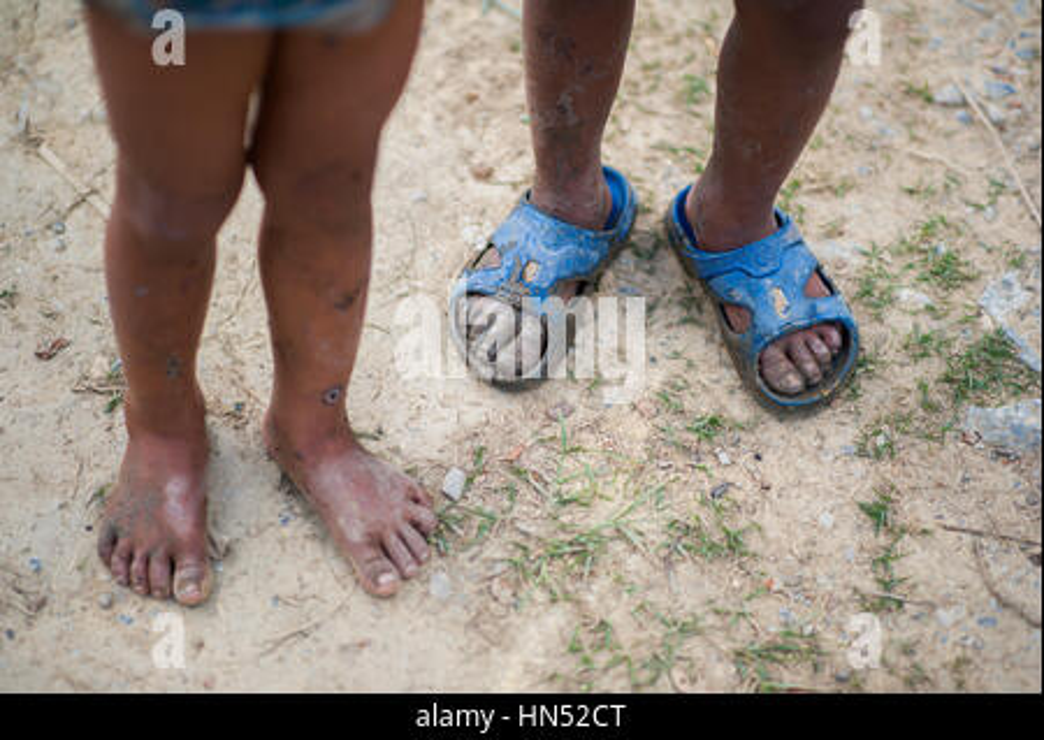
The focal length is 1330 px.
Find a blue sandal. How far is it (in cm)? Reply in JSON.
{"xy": [769, 300], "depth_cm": 76.8}
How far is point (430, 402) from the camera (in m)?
0.77
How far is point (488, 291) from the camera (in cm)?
77.7
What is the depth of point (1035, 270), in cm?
83.0
